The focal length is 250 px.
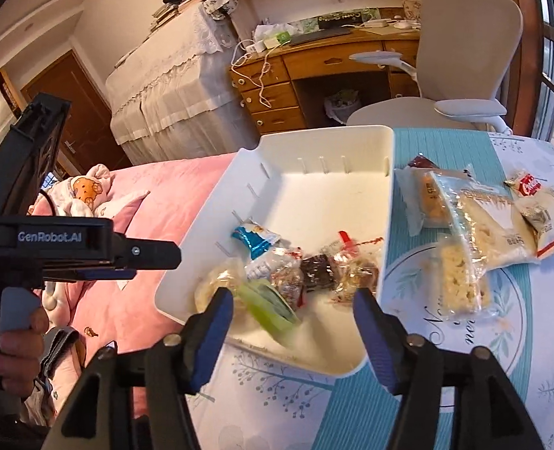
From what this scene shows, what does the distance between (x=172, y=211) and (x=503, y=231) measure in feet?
2.753

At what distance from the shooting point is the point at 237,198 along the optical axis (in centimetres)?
38.9

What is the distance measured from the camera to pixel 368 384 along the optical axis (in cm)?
19.8

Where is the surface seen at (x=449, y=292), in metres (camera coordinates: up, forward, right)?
(-0.070, 0.198, 0.176)

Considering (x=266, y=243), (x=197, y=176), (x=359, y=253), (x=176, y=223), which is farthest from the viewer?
(x=197, y=176)

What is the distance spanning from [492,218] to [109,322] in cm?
90.6

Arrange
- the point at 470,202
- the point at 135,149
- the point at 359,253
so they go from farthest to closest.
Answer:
the point at 135,149, the point at 359,253, the point at 470,202

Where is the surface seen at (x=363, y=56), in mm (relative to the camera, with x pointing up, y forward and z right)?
(654, 740, 320)

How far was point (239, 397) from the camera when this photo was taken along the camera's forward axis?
0.236m

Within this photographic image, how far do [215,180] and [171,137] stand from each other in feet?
3.738

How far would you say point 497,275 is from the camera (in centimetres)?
19.9

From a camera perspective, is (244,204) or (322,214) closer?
(322,214)

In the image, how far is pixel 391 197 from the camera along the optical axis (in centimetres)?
22.5

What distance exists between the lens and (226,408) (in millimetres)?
230

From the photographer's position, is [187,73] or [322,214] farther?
[187,73]

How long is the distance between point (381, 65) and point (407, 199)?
3.011ft

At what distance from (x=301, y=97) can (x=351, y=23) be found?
0.560 meters

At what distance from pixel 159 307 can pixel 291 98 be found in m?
1.230

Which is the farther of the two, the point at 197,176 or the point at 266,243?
the point at 197,176

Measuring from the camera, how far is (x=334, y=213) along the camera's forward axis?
352 millimetres

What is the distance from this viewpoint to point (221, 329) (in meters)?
0.099

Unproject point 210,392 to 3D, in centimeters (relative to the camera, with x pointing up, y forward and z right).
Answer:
(-21.1, 24.9, -8.8)

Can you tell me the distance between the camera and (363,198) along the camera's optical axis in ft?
1.141
